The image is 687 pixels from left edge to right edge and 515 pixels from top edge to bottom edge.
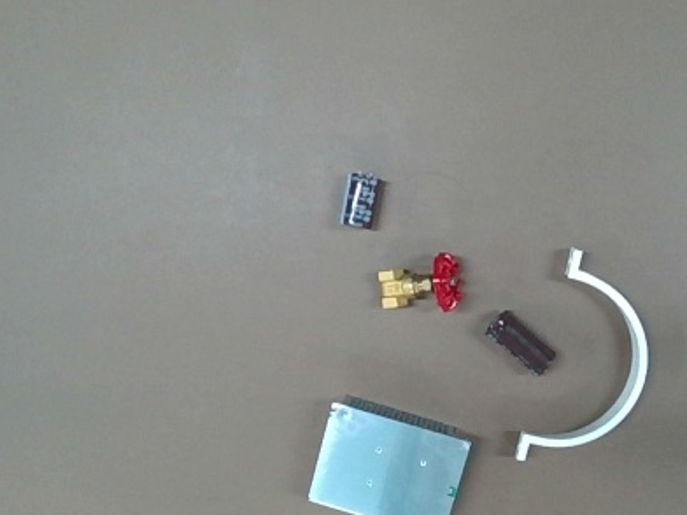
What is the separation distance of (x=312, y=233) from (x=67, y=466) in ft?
1.139

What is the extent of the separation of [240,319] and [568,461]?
0.338 meters

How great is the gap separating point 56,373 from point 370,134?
1.276 feet

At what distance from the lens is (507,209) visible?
61.0 centimetres

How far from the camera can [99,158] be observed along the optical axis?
67.5cm

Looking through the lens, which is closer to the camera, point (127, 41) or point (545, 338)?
point (545, 338)

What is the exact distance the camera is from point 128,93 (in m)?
0.668

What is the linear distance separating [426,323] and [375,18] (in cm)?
27.6

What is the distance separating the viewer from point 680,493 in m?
0.589

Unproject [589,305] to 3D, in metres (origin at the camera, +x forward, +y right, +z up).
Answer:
(0.599, 0.224, -0.043)

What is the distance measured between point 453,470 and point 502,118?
0.318 metres

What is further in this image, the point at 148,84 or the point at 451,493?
the point at 148,84

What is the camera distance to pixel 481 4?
609 mm

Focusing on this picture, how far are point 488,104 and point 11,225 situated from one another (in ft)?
1.539

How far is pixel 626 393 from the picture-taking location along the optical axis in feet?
1.899

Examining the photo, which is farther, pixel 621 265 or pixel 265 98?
pixel 265 98

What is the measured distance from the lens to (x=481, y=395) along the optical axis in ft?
2.031

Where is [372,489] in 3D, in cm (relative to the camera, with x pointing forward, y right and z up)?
(60.4, 2.6, -21.2)

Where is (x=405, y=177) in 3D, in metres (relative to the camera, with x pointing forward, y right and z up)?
(0.625, 0.057, 0.071)

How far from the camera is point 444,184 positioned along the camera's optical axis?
0.619 m

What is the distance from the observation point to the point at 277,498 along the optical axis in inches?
25.86
